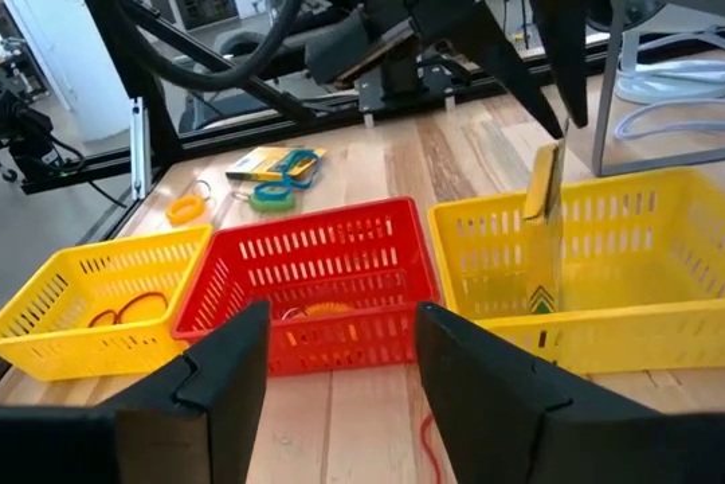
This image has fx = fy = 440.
1. State the distance between the gripper fingertips and the yellow tray at (642,320). (in m)
0.167
2. How far does the red tray at (337,260) sit from the gripper fingertips (m)?
0.224
